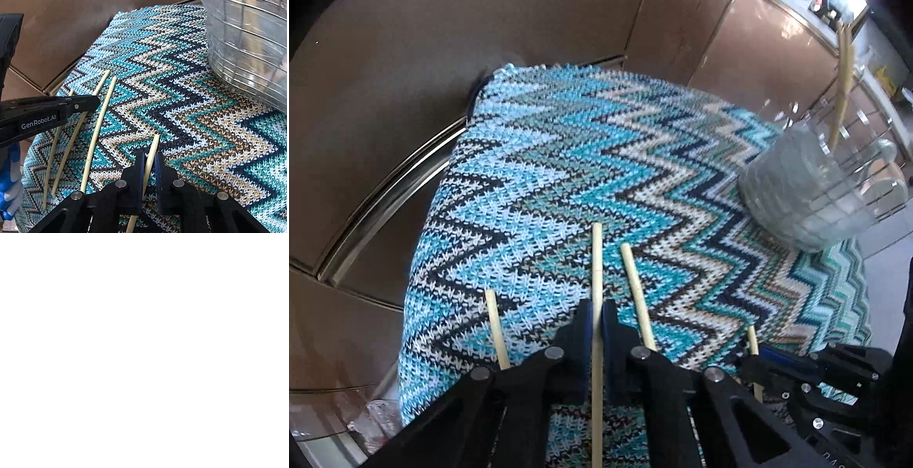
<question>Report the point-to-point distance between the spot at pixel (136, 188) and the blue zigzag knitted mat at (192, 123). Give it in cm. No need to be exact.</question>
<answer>8</answer>
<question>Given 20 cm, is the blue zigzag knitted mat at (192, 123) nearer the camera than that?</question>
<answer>Yes</answer>
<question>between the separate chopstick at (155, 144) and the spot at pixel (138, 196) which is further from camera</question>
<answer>separate chopstick at (155, 144)</answer>
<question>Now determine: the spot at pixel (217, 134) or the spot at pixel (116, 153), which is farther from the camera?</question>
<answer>spot at pixel (116, 153)</answer>
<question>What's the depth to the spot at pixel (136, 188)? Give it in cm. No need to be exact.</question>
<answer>8</answer>
